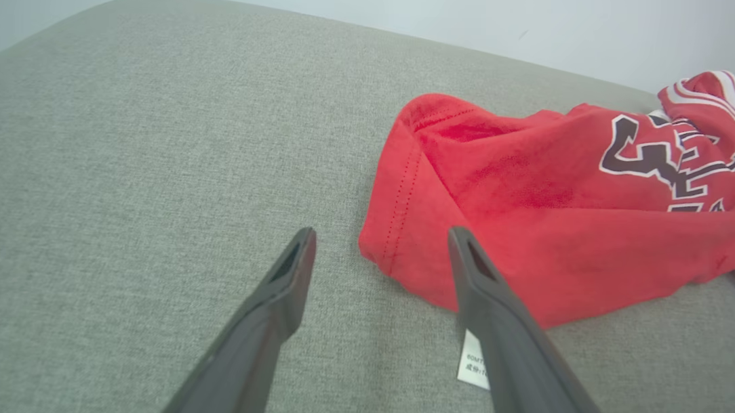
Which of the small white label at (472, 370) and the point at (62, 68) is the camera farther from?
I'd go with the point at (62, 68).
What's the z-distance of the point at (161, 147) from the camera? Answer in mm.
201 millimetres, roughly.
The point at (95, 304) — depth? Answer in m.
0.140 metres or so.
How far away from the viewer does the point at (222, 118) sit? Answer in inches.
8.9 inches.
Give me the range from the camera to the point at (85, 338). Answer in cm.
The point at (85, 338) sits about 13.1 centimetres away.
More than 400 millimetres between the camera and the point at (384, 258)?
nope
